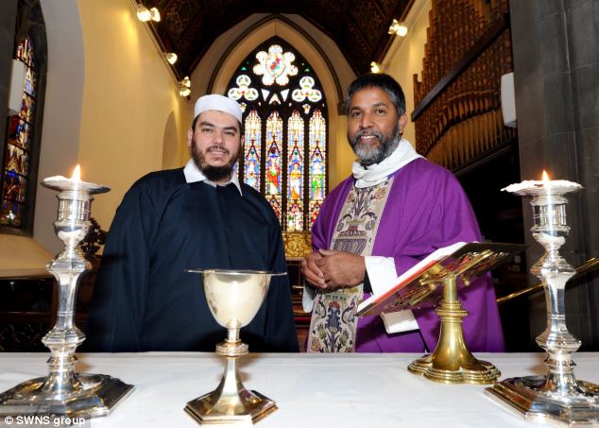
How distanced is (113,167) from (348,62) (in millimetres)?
7550

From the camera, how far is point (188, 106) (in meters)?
11.1

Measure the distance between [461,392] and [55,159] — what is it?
557cm

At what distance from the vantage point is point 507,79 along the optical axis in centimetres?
339

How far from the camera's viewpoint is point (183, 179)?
218cm

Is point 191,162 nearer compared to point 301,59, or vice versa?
point 191,162

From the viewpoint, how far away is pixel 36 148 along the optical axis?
527 cm

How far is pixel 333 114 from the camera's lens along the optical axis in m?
11.5

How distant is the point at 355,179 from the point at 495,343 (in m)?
1.16

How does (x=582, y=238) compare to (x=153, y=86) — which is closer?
(x=582, y=238)

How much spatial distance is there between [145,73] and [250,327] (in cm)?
695

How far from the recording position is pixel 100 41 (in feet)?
18.9

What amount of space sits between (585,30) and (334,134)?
8.81 m

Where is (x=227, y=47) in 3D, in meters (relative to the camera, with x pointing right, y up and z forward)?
(-2.00, 4.61, 11.52)

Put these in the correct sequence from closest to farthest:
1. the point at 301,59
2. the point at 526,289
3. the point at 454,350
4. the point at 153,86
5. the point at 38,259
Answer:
the point at 454,350 → the point at 526,289 → the point at 38,259 → the point at 153,86 → the point at 301,59

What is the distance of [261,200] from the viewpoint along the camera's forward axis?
93.7 inches

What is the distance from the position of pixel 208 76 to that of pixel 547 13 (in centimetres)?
978

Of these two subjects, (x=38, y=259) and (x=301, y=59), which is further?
(x=301, y=59)

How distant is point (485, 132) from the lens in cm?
394

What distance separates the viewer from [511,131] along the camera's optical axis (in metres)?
3.51

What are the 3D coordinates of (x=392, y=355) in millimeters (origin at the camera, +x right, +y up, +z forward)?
(310, -472, 1384)

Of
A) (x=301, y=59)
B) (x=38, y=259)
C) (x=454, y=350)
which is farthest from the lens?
(x=301, y=59)

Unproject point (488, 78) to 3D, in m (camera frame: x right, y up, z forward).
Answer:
(1.76, 1.26, 3.87)
